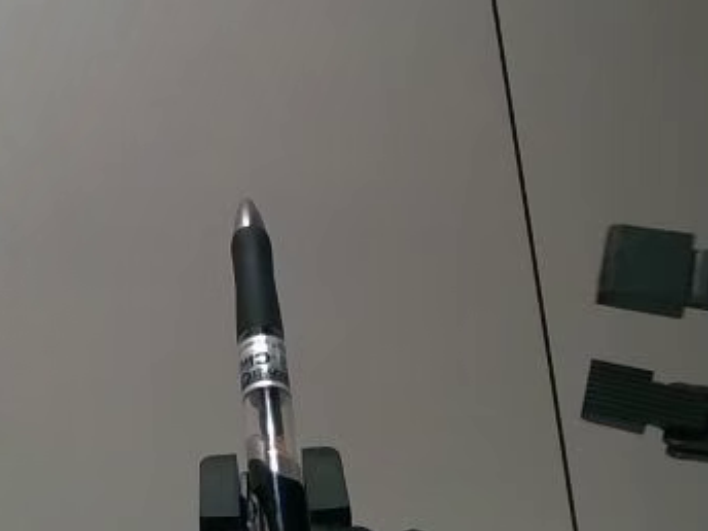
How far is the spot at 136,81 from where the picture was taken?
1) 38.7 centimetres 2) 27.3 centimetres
1) 38.7 centimetres
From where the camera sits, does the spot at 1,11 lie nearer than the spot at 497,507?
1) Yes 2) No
1) Yes
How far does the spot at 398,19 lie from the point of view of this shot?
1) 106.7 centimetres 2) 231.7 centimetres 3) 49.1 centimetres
3) 49.1 centimetres
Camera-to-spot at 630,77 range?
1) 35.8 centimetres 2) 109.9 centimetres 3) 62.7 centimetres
3) 62.7 centimetres
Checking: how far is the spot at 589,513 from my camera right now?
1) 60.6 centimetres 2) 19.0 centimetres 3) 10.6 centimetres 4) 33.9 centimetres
1) 60.6 centimetres
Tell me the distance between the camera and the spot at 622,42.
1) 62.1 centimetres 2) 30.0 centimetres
1) 62.1 centimetres
